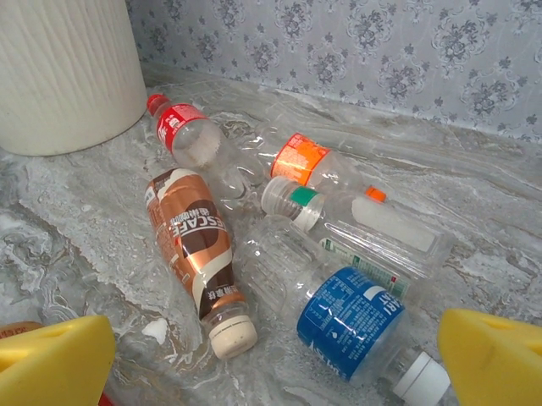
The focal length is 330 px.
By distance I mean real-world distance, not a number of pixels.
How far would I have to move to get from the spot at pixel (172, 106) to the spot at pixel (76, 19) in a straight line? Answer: 13.0 centimetres
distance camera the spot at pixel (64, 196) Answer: 37.6 centimetres
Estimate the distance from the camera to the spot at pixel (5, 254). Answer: 32.0 centimetres
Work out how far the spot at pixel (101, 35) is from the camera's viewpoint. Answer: 38.5 centimetres
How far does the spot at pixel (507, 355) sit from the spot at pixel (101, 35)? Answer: 46.4 centimetres
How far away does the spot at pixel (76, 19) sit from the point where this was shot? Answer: 35.2 centimetres
